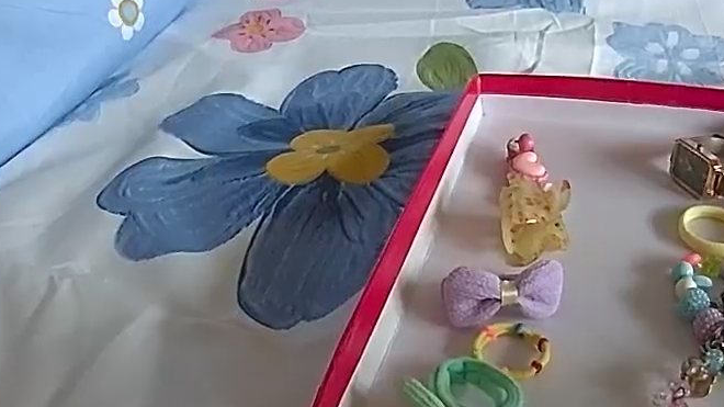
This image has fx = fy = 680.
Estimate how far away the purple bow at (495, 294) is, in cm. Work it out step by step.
Real size: about 4.8 cm
Opposite edges: (444, 298), (562, 289)
Apparent size = sqrt((562 - 444)^2 + (298 - 289)^2) = 118 px
Depth = focal length * real size / apparent size = 680 * 4.8 / 118 = 27.7 cm
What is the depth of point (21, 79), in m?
0.46
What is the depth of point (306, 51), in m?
0.56
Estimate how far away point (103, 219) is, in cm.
37.4
